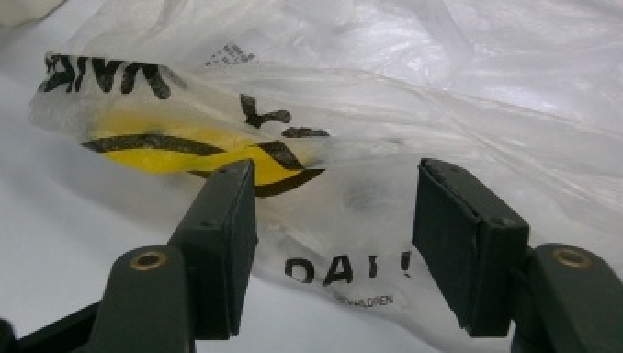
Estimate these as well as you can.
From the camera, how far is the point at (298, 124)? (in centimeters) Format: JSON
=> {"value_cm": 15.1}
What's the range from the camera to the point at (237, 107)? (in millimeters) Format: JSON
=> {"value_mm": 151}
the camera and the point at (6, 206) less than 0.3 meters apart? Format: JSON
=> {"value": true}
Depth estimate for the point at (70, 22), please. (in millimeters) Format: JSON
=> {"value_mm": 295}
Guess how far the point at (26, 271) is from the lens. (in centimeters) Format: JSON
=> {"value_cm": 18.8}
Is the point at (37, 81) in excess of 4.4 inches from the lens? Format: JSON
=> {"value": true}
